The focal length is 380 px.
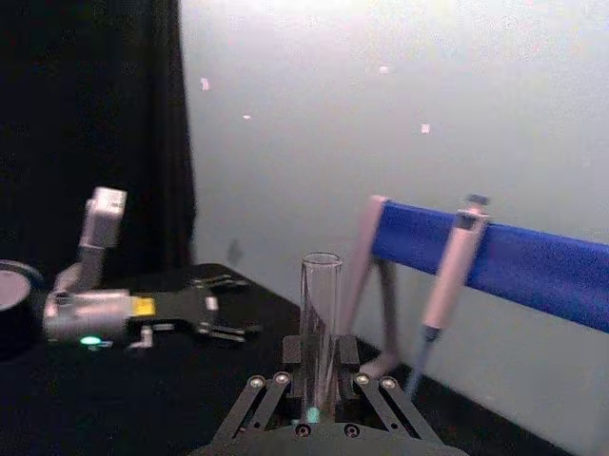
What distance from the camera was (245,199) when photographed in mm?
867

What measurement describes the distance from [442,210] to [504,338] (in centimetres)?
18.4

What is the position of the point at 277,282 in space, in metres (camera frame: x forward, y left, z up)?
(0.819, 0.055, -0.119)

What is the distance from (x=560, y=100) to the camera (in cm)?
39.9

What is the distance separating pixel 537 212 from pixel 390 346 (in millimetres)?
276

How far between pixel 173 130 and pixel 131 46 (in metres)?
0.219

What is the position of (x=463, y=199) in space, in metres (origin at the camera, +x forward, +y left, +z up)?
(0.493, -0.213, 0.039)

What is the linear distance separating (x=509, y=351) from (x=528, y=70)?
33.9 cm

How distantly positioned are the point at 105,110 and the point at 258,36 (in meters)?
0.429

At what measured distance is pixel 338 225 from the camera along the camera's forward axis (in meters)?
0.665

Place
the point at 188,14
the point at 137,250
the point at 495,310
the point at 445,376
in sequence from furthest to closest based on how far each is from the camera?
the point at 137,250 → the point at 188,14 → the point at 445,376 → the point at 495,310

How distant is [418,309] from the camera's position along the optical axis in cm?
56.3

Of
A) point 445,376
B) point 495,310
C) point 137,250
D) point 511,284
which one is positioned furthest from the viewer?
point 137,250

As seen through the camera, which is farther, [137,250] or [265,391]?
[137,250]

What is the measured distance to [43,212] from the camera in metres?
0.861

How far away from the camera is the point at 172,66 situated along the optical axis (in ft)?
3.161

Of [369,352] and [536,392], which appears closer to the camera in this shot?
[536,392]

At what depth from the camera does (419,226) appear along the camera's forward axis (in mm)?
423

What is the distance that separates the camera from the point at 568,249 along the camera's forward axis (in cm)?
31.7

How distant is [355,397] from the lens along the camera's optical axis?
13.3 cm

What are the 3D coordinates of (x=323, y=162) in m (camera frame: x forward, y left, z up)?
(0.672, -0.037, 0.117)

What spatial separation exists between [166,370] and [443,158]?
1.608 ft

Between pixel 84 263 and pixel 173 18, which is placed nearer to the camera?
pixel 84 263
